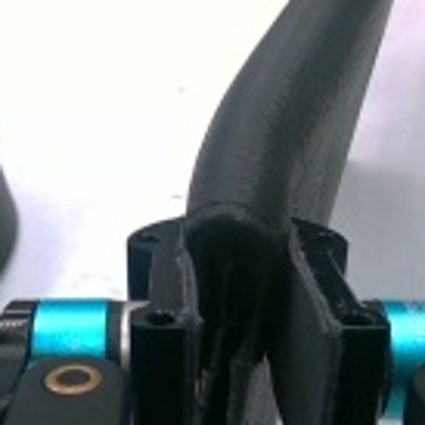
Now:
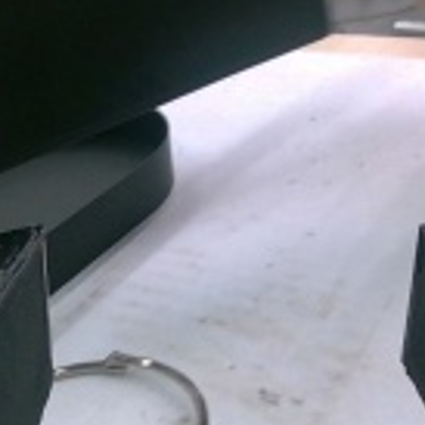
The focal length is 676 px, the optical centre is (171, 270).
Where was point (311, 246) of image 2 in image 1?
hidden
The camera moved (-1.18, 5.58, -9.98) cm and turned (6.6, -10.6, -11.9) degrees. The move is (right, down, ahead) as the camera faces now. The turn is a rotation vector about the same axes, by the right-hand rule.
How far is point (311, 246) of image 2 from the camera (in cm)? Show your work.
Same point in image 1: hidden, so can't triangulate
Depth by eye ≈ 31.7 cm
